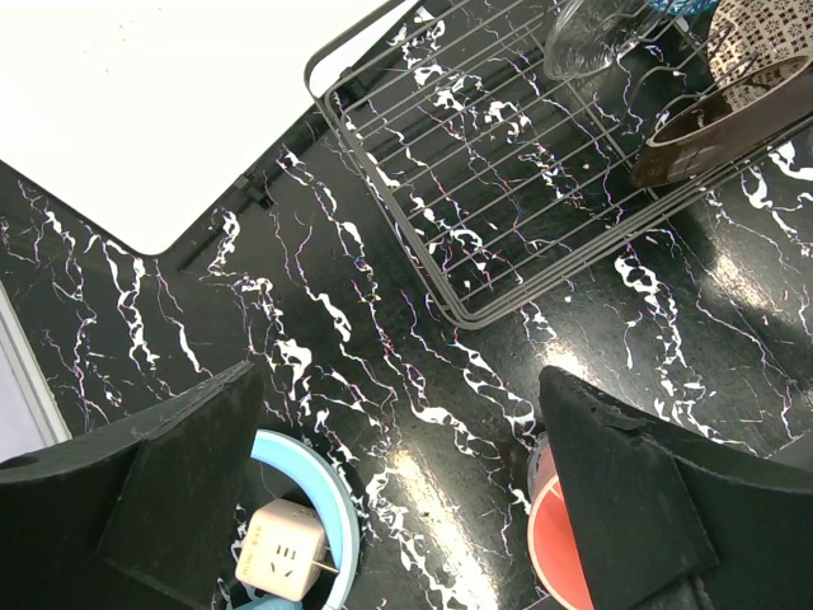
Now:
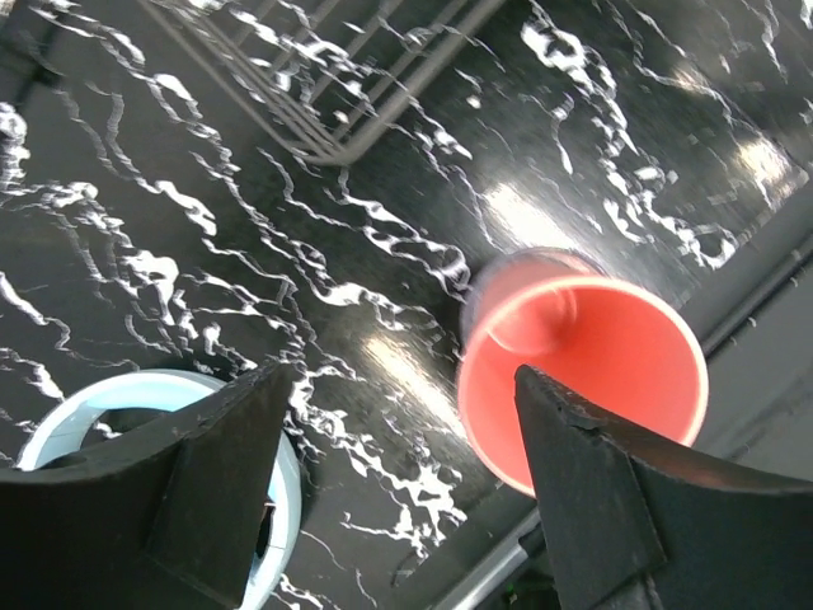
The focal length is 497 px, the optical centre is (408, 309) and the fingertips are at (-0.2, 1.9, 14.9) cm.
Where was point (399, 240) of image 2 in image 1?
[486, 385]
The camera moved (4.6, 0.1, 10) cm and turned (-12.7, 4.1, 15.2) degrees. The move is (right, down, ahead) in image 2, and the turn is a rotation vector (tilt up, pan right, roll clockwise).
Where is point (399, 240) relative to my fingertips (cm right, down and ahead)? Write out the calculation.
In image 1: (486, 385)
Lens distortion: small
Corrected for the turn = (486, 385) rotated by (12.7, -4.1, -15.2) degrees = (452, 257)
Parallax in x = 452 - 399 = 53 px
Pixels from centre = 452 - 408 = 44 px
Depth = (focal length * move right - pixels from centre * move ahead) / parallax = (497 * 4.6 - 44 * 10) / 53 = (2286.2 - 440) / 53 = 1846.2 / 53 = 34.8 cm
Right of the camera = (x - centre x) * depth / focal length = (399 - 408) * 34.8 / 497 = -0.6 cm
Down from the camera = (y - centre y) * depth / focal length = (240 - 309) * 34.8 / 497 = -4.8 cm
From the fingertips = (right, down, depth) - fingertips = (-0.6, -4.8, 34.8) - (-0.2, 1.9, 14.9) = (-0.4, -6.7, 19.9) cm
Between the fingers? no
